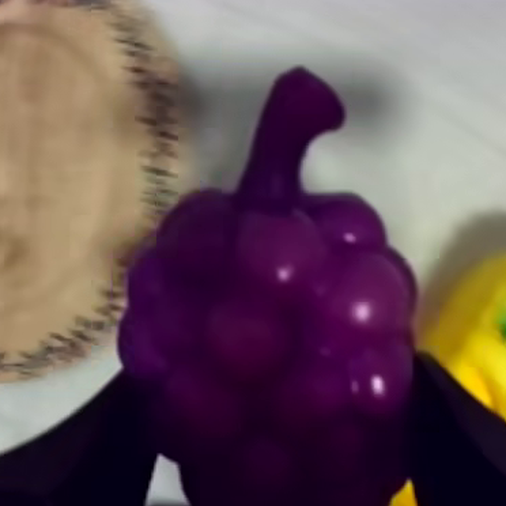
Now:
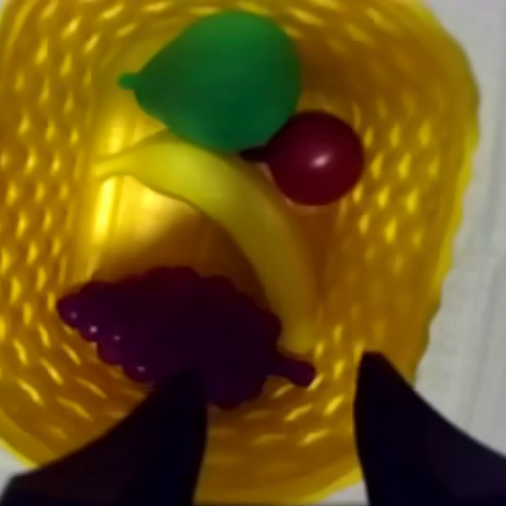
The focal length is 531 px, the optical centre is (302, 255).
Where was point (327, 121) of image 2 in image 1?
out of view
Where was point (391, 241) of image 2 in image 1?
out of view
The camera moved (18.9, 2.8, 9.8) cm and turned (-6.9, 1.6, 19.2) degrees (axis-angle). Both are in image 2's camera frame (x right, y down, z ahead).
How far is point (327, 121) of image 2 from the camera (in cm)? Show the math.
In image 1: out of view, so can't triangulate
Depth by eye ≈ 23.8 cm
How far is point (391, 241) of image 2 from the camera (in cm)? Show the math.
In image 1: out of view, so can't triangulate
Depth by eye ≈ 23.3 cm
